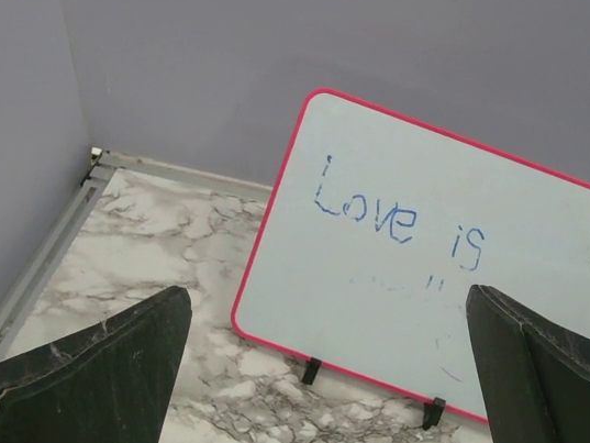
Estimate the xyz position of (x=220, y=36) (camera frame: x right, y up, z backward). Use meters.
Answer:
(-0.087, 0.220, -0.589)

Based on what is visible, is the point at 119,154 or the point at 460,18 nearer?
the point at 460,18

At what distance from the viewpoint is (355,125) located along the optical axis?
528 mm

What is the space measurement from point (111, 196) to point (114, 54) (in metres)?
0.19

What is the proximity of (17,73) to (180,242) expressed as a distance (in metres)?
0.26

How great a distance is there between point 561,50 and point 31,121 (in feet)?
2.03

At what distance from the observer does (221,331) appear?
583mm

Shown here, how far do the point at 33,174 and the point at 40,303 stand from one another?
159 mm

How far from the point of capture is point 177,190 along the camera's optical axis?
716 millimetres

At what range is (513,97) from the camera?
57.2 centimetres

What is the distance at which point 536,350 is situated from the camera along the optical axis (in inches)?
3.61

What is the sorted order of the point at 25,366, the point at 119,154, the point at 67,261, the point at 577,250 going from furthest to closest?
1. the point at 119,154
2. the point at 67,261
3. the point at 577,250
4. the point at 25,366

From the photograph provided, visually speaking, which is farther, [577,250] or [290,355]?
[290,355]

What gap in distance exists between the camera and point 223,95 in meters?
0.65

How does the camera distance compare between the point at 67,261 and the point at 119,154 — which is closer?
the point at 67,261

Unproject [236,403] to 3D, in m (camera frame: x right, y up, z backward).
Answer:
(-0.063, -0.201, -0.529)

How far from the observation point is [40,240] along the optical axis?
657mm

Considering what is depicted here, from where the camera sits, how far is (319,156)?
53.6 centimetres

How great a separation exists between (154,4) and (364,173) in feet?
1.02

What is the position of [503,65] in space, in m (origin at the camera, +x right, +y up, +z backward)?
(0.250, 0.187, -0.547)

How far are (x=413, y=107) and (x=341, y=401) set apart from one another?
37.7cm

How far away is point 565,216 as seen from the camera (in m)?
0.50

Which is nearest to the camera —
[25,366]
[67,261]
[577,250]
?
[25,366]
